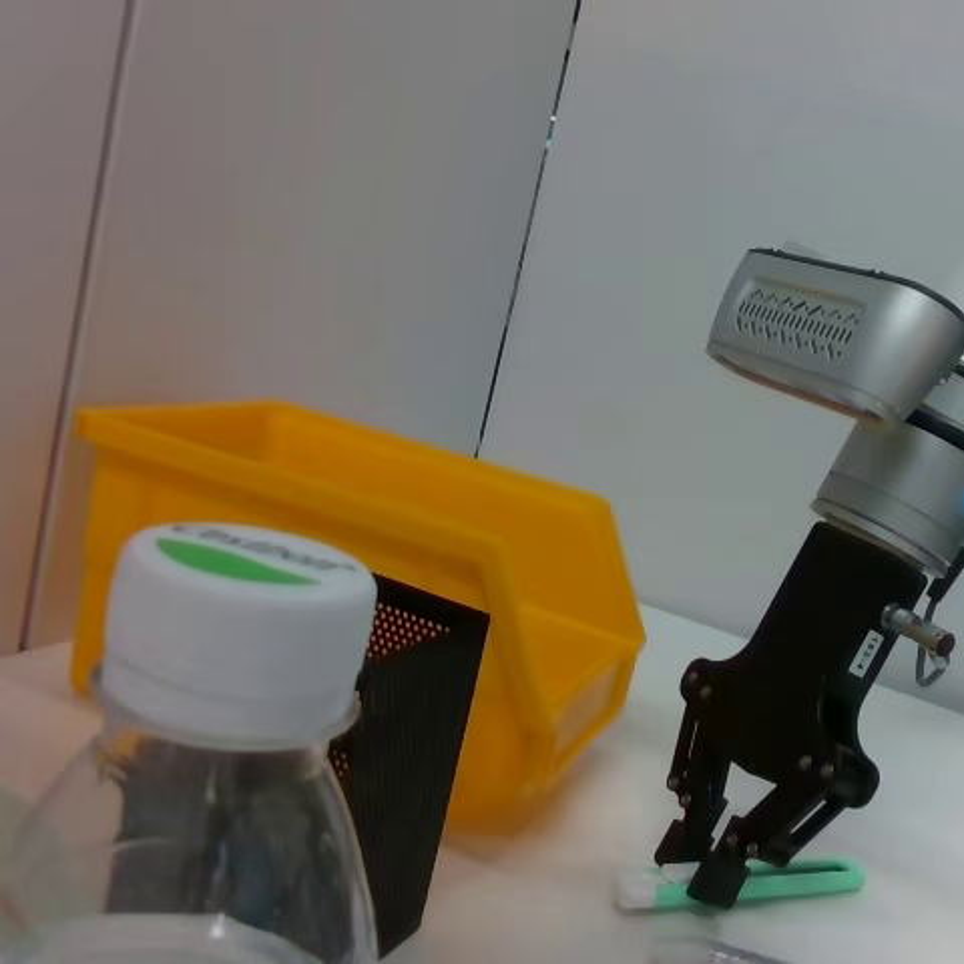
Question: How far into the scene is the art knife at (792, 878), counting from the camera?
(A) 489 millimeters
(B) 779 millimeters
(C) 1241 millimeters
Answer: A

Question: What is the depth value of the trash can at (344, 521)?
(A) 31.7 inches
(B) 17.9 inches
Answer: B

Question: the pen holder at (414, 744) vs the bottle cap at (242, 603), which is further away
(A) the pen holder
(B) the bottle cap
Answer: A

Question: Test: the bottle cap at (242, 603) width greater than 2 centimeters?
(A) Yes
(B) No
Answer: A

